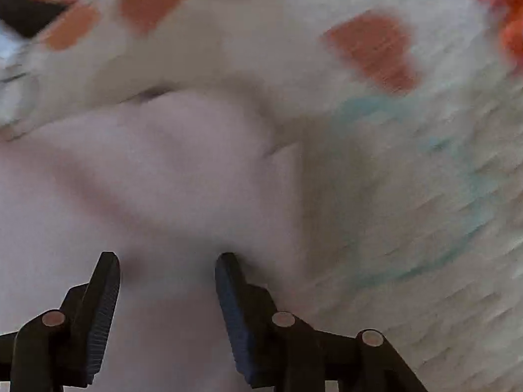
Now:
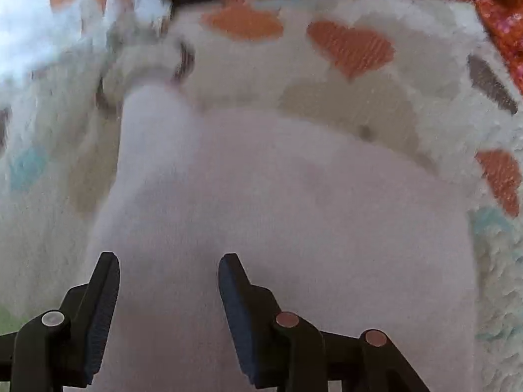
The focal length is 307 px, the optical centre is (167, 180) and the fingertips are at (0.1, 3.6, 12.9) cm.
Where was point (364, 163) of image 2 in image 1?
[140, 128]
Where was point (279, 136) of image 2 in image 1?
[64, 138]
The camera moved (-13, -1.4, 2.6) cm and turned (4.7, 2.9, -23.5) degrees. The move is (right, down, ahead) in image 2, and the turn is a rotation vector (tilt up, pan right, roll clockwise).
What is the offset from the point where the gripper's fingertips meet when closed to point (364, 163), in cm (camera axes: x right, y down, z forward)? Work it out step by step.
In image 1: (140, 128)
Lens distortion: too large to triangulate
Depth ≈ 15.0 cm
Right of the camera ≈ 11.3 cm
Down from the camera ≈ -1.0 cm
Offset = (right, down, depth) - fingertips = (11.3, -1.0, 15.0) - (0.1, 3.6, 12.9) = (11.2, -4.6, 2.1) cm
If I closed now, would that point be between the fingertips? no
